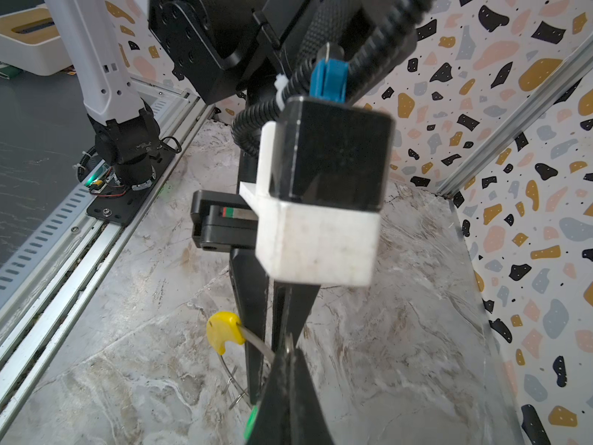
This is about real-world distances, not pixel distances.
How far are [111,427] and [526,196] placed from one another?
0.820 meters

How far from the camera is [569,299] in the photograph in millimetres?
441

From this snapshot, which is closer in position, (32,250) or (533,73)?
(32,250)

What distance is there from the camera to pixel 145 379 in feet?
1.081

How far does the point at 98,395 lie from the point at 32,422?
0.208ft

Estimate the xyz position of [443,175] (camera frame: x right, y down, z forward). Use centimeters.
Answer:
(43.5, -13.2, 75.1)

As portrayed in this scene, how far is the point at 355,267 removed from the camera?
0.228 ft

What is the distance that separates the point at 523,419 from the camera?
0.457m

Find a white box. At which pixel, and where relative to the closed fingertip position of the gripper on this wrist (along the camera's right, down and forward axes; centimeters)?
[28, 42], offset (-56.8, -41.0, 41.6)

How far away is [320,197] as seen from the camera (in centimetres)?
6.4

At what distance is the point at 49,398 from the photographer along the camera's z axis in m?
0.295

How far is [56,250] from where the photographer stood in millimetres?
381

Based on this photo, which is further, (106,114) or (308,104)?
(106,114)

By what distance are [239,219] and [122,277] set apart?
1.186 feet

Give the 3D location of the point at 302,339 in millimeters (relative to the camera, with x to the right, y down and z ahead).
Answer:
(10, 181, 414)

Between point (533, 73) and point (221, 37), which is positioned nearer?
point (221, 37)

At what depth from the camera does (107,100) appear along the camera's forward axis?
335mm

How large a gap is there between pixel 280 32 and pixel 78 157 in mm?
542

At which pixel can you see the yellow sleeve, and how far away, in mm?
(224, 330), 136 mm
